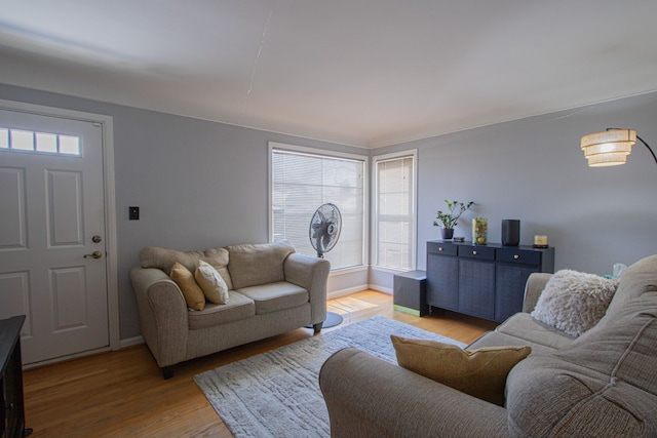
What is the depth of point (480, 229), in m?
3.21
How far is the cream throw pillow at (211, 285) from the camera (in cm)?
245.9
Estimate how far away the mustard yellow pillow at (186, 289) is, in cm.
234.4
